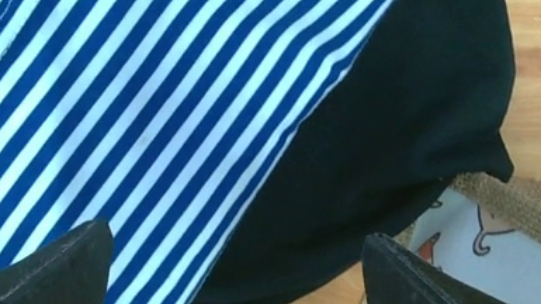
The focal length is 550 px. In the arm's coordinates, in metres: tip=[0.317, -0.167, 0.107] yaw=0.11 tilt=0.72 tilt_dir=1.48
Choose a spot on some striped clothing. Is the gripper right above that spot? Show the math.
Striped clothing: at (79, 26)
Going straight down, the gripper lands at: (211, 198)
Offset right in the image ≈ -0.045 m
Offset up in the image ≈ 0.059 m
Image right, in the arm's axes = (cos(yaw), sin(yaw)) = (cos(0.11), sin(0.11)) = (0.994, 0.110)
Image up, in the arm's axes = (-sin(yaw), cos(yaw)) = (-0.110, 0.994)
Move = offset right · image right + offset up · image up = -0.045 · (0.994, 0.110) + 0.059 · (-0.110, 0.994) = (-0.051, 0.054) m
Goal = tip + move = (0.317, -0.167) + (-0.051, 0.054) = (0.266, -0.113) m
Length of the move = √((-0.051)² + 0.054²) = 0.074 m
Lined up (within 0.02 m)? 0.074 ≥ 0.02, so no
